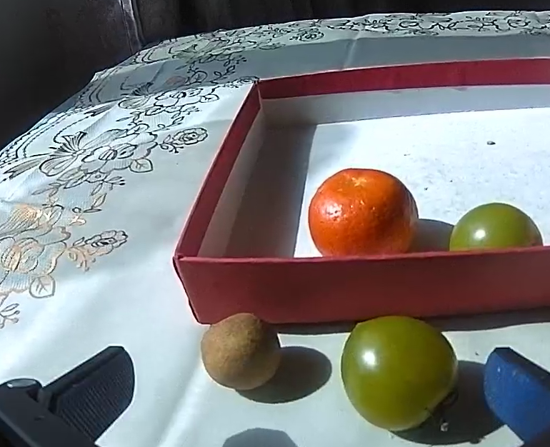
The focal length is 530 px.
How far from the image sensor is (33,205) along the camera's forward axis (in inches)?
12.62

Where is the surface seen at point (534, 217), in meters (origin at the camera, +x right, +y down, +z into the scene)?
(0.119, -0.003, 0.224)

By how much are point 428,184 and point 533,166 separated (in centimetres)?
6.0

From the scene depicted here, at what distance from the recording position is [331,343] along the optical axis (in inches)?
7.40

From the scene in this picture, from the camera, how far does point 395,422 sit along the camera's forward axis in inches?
5.61

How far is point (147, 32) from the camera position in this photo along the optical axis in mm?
682

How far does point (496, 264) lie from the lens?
16.5 cm

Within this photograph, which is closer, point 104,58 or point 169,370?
point 169,370

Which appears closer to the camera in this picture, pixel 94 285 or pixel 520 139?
pixel 94 285

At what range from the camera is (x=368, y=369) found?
14.4 centimetres

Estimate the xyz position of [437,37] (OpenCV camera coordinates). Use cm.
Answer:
(15.3, -17.9, 47.1)

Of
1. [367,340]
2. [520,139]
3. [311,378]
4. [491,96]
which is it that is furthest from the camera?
[491,96]

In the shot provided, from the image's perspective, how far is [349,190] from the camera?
20.4 cm

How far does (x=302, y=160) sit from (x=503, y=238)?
14.9 cm

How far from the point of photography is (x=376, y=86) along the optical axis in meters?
0.33

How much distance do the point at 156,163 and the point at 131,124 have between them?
9.2cm

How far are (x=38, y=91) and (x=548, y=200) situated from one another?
74.4 cm

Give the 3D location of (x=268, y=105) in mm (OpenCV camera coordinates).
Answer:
(-5, -76, 338)

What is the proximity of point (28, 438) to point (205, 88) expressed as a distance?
0.40m

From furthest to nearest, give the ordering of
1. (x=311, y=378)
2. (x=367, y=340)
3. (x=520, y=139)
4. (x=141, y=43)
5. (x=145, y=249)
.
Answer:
(x=141, y=43) → (x=520, y=139) → (x=145, y=249) → (x=311, y=378) → (x=367, y=340)

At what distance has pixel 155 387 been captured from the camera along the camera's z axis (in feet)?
0.60

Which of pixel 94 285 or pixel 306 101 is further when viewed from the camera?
pixel 306 101

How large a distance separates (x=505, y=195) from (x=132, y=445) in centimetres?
19.8
